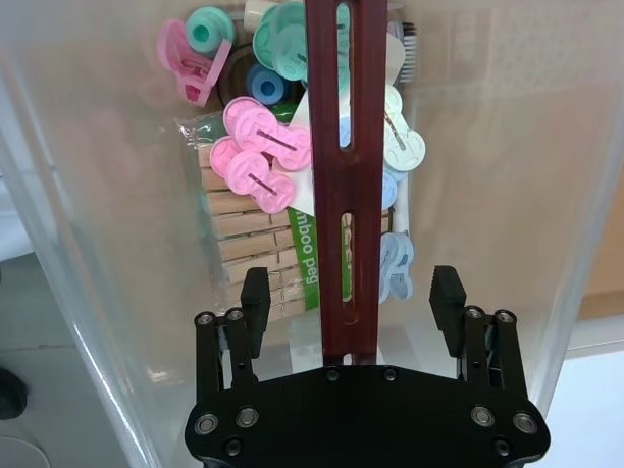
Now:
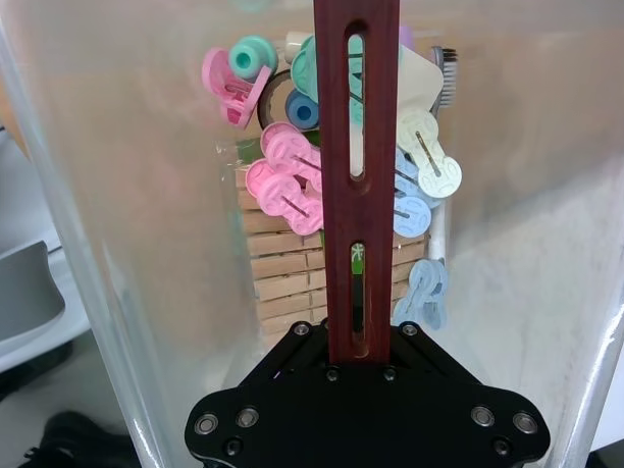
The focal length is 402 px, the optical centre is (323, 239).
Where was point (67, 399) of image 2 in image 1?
out of view
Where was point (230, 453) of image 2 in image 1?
on the gripper
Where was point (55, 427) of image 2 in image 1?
out of view
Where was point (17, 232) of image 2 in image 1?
out of view
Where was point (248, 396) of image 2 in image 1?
on the gripper
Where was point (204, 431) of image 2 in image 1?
on the gripper
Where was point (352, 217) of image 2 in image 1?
moved
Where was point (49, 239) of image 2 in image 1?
out of view
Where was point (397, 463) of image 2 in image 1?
on the gripper
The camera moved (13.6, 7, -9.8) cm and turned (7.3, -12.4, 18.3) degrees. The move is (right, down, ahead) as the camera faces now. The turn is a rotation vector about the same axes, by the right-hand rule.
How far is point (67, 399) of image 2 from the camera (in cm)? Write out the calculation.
In image 1: out of view, so can't triangulate
Depth: about 103.8 cm
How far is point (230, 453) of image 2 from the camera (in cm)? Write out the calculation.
In image 1: it moves with the camera, so can't triangulate
Depth: about 10.3 cm
